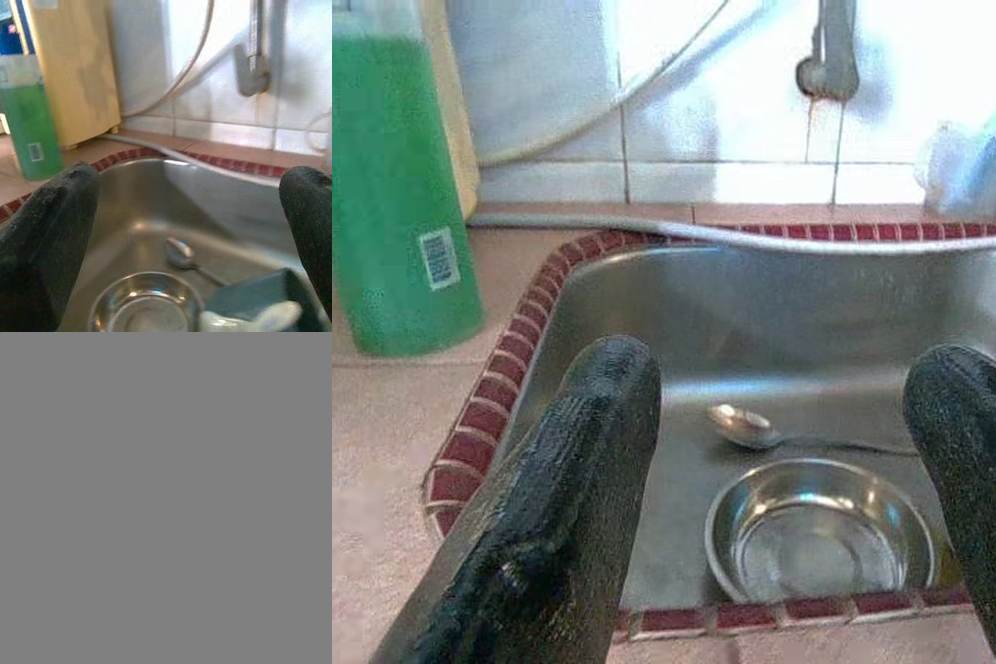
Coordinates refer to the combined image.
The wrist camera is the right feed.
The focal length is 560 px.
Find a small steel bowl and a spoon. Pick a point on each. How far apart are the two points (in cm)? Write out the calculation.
Small steel bowl: at (817, 533), depth ≈ 39.5 cm
Spoon: at (753, 430), depth ≈ 46.5 cm
Gap in the image plane ≈ 7.5 cm
Depth gap = 46.5 - 39.5 = 7.0 cm
Straight-line distance = √(gap in the image plane² + depth gap²) = √(7.5² + 7.0²) = 10.3 cm
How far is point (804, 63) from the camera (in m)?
0.460
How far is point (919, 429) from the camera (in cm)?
10.1
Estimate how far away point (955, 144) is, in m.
0.467
